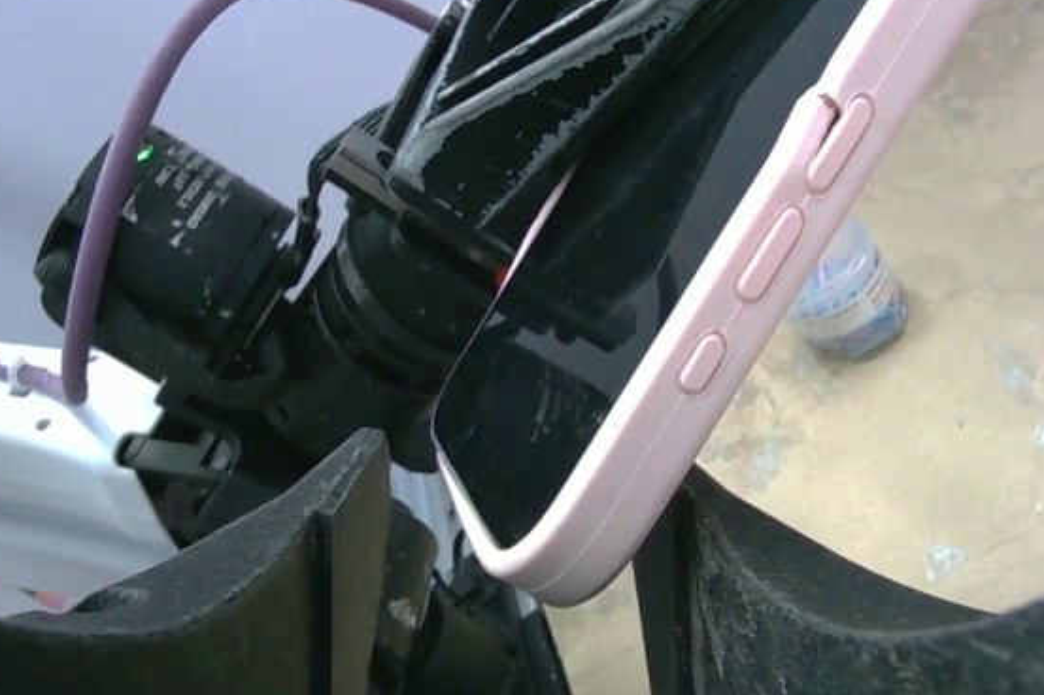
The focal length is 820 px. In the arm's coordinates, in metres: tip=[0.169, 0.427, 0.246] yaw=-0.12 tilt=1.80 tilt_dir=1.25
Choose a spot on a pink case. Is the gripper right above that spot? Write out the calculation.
Pink case: pixel (569, 556)
Going straight down, the gripper lands at: (506, 446)
Offset right in the image ~ 0.021 m
Offset up in the image ~ -0.047 m
Image right, in the arm's axes = (cos(yaw), sin(yaw)) = (cos(-0.12), sin(-0.12)) = (0.993, -0.120)
Image up, in the arm's axes = (-sin(yaw), cos(yaw)) = (0.120, 0.993)
Move = offset right * image right + offset up * image up = 0.021 * (0.993, -0.120) + (-0.047) * (0.120, 0.993) = (0.015, -0.049) m
Target = tip + move = (0.169, 0.427) + (0.015, -0.049) = (0.184, 0.378) m
Length of the move = sqrt(0.015**2 + (-0.049)**2) = 0.051 m
Lined up (within 0.02 m)? 0.051 >= 0.02, so no
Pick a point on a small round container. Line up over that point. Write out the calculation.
Small round container: pixel (848, 312)
Going straight down, the gripper lands at: (506, 446)
Offset right in the image ~ 0.056 m
Offset up in the image ~ 0.232 m
Image right, in the arm's axes = (cos(yaw), sin(yaw)) = (cos(-0.12), sin(-0.12)) = (0.993, -0.120)
Image up, in the arm's axes = (-sin(yaw), cos(yaw)) = (0.120, 0.993)
Move = offset right * image right + offset up * image up = 0.056 * (0.993, -0.120) + 0.232 * (0.120, 0.993) = (0.083, 0.224) m
Target = tip + move = (0.169, 0.427) + (0.083, 0.224) = (0.252, 0.651) m
Length of the move = sqrt(0.083**2 + 0.224**2) = 0.239 m
Lined up already (within 0.02 m)? 0.239 >= 0.02, so no
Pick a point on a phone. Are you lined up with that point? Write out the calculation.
Phone: pixel (674, 246)
Going straight down, the gripper lands at: (506, 446)
Offset right in the image ~ 0.049 m
Offset up in the image ~ -0.020 m (measured in the arm's xy plane; from this camera angle, the point appears above the landing spot)
Image right, in the arm's axes = (cos(yaw), sin(yaw)) = (cos(-0.12), sin(-0.12)) = (0.993, -0.120)
Image up, in the arm's axes = (-sin(yaw), cos(yaw)) = (0.120, 0.993)
Move = offset right * image right + offset up * image up = 0.049 * (0.993, -0.120) + (-0.020) * (0.120, 0.993) = (0.046, -0.026) m
Target = tip + move = (0.169, 0.427) + (0.046, -0.026) = (0.215, 0.401) m
Length of the move = sqrt(0.046**2 + (-0.026)**2) = 0.053 m
Lined up (within 0.02 m)? 0.053 >= 0.02, so no
